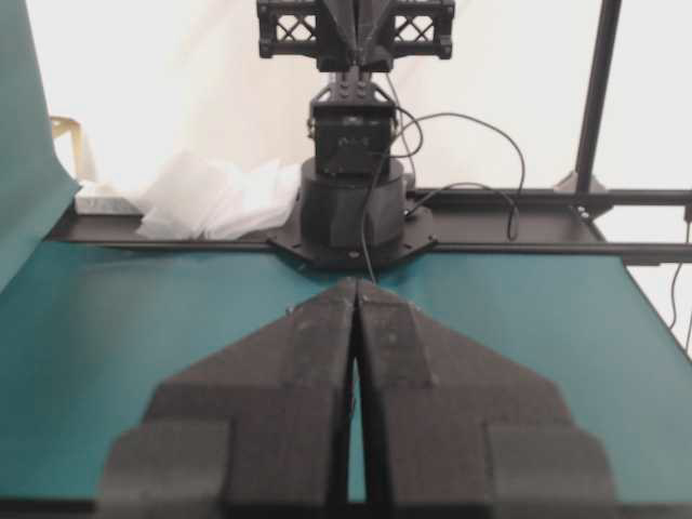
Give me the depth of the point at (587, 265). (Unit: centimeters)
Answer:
70.3 cm, roughly.
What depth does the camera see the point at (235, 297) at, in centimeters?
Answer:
Depth: 65.9 cm.
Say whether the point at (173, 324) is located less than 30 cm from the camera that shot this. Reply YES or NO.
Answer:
NO
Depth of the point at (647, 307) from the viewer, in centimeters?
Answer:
64.0 cm.
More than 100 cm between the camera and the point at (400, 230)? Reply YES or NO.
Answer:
NO
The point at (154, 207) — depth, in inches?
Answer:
Looks like 30.4 in.
